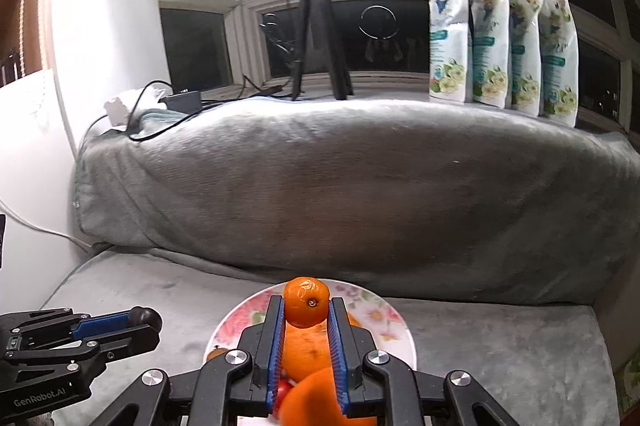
Question: the depth at the small orange fruit near (307, 297)? Roughly is fine. Answer in a sentence.
Answer: In this image, the depth of the small orange fruit near (307, 297) is roughly 115 millimeters.

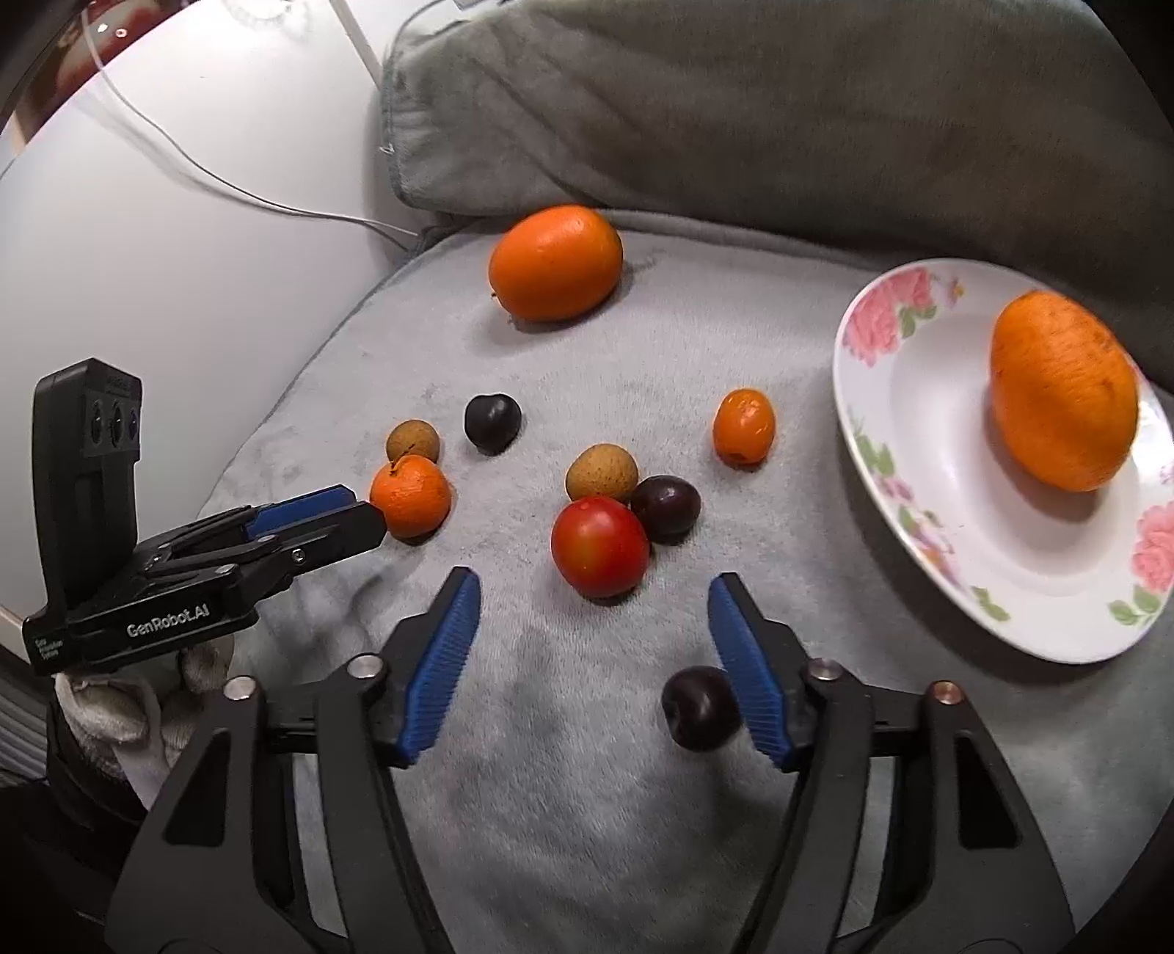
Question: the depth at the dark cherry near (698, 704)? Roughly is fine. Answer in a sentence.
Answer: In this image, the depth of the dark cherry near (698, 704) is roughly 106 millimeters.

